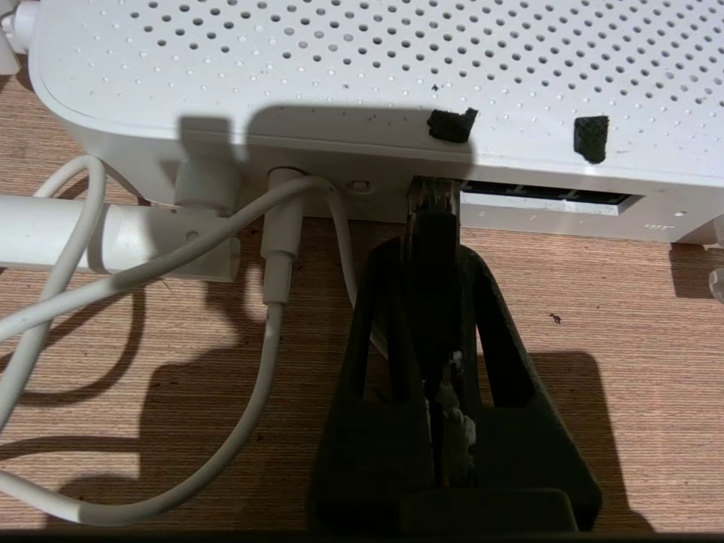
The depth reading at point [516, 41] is 10.9 centimeters.
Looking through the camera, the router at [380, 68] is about 10.4 centimeters away.
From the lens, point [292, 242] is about 10.3 centimeters away.
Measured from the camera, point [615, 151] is 10.3 centimeters away.
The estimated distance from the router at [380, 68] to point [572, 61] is 4.4 centimeters.
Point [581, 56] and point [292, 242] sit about 7.8 centimeters from each other.
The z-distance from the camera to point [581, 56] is 10.9 centimeters.
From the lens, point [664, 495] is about 11.7 centimeters away.
